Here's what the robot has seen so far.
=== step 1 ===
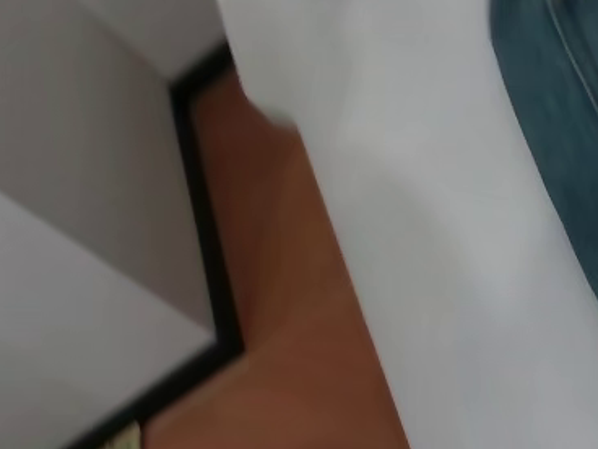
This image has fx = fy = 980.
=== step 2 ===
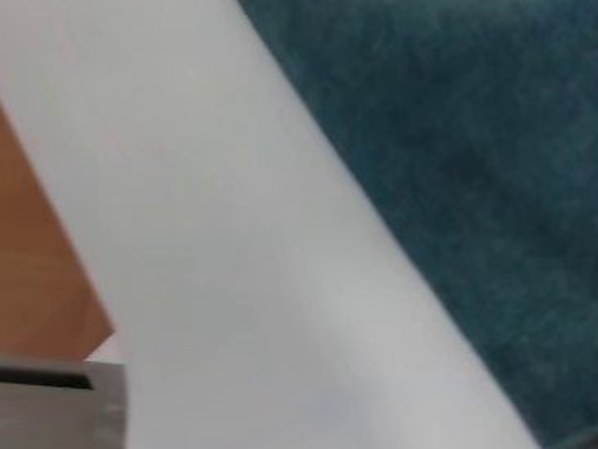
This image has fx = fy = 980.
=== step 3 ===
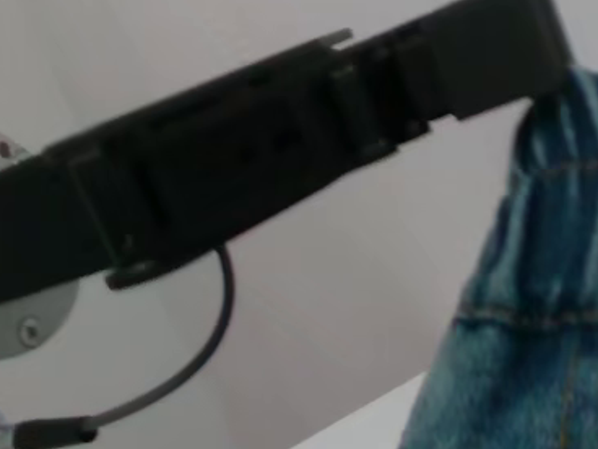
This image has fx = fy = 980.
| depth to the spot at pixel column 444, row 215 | 2.1 feet. |
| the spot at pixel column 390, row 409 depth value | 2.3 feet. |
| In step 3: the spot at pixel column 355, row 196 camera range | 2.3 feet. |
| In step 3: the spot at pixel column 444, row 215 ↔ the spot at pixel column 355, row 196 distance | 0.3 feet. |
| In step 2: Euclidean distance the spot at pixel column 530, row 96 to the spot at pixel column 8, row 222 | 4.3 feet. |
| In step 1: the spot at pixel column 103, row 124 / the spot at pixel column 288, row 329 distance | 1.6 feet. |
